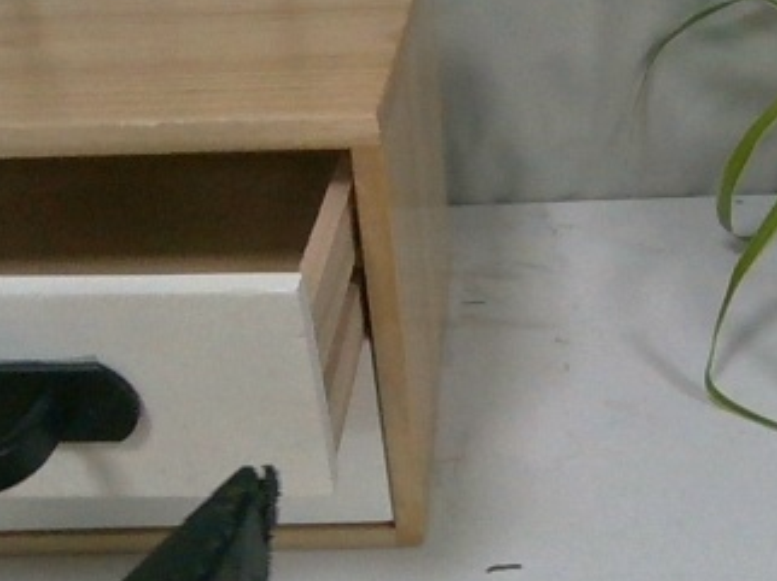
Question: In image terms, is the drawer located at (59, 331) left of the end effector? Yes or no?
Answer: yes

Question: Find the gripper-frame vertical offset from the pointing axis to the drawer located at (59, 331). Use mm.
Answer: down by 81 mm

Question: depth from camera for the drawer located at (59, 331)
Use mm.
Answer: about 266 mm

